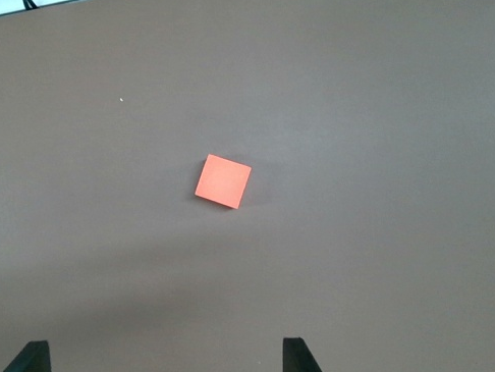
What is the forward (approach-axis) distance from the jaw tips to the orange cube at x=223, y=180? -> Approx. 38.3 cm
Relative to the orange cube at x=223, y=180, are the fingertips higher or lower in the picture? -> Lower
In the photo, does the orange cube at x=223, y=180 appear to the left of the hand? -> No
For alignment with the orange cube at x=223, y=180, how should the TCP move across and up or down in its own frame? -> Right 5.6 cm / up 4.5 cm
